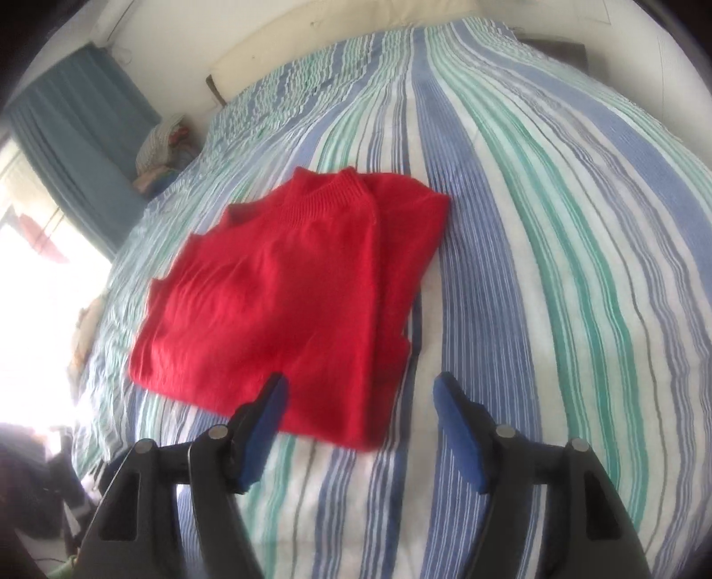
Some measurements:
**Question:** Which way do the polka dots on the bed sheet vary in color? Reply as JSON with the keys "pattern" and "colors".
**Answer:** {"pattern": "stripes, not polka dots", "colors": ["blue", "green", "white"]}

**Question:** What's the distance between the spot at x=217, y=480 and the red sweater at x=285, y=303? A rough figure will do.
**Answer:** 155 mm

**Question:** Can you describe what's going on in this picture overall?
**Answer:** A red knitted garment lies partly folded on a bed covered with a striped sheet. The two dark fingers of a gripper, with blue pads, reach in from the bottom of the view. Behind the bed are pale walls, and a blue-grey curtain hangs beside a bright opening on the left.

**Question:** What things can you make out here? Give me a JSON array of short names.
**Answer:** ["red knitted garment", "bed with striped sheet", "blue-grey curtain", "gripper fingers with blue pads", "pale walls"]

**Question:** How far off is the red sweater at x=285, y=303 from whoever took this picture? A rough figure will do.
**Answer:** 200 mm

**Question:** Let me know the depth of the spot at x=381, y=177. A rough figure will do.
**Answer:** 229 mm

